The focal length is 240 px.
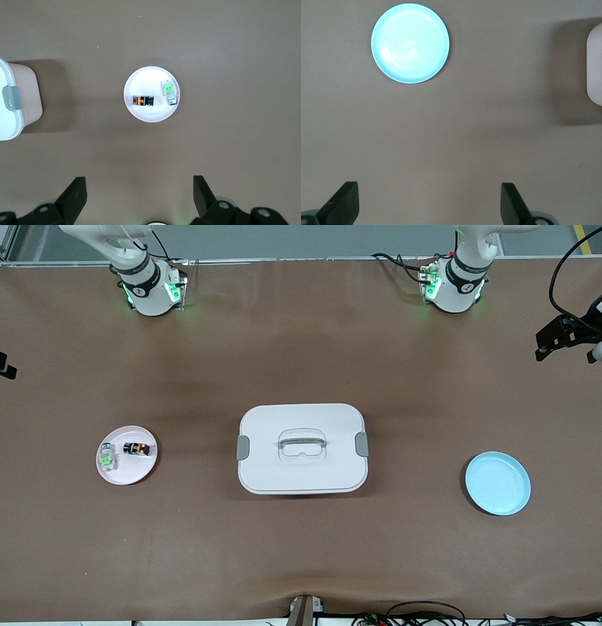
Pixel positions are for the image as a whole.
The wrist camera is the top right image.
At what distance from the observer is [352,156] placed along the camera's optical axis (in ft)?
2.058

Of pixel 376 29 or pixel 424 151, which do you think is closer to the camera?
pixel 376 29

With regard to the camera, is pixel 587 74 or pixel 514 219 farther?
pixel 587 74

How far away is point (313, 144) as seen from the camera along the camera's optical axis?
62.1 centimetres

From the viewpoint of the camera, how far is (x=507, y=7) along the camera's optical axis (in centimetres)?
56.7

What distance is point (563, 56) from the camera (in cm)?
58.8

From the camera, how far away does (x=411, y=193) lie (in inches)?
25.43

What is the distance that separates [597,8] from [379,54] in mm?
529

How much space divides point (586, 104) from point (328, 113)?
0.653 m

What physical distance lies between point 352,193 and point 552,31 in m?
0.582

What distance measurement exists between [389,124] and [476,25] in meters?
0.324

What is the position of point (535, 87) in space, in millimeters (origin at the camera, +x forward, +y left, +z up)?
(600, -207, 64)

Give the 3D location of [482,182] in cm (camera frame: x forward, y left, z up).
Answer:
(64.2, -8.1, -18.3)

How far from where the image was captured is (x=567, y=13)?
0.571 metres

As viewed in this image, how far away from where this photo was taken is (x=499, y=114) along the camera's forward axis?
0.612 m

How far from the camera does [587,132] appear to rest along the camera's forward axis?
62.1 cm

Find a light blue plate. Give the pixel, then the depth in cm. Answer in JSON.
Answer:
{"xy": [410, 43], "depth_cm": 57.5}
